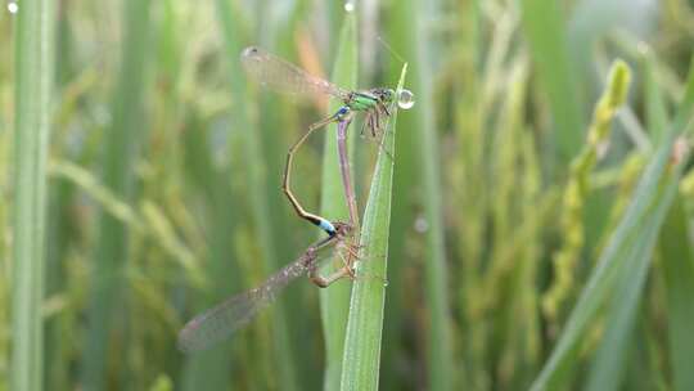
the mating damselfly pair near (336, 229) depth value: 141 millimeters
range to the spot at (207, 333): 150 millimeters
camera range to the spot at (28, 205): 138 millimeters
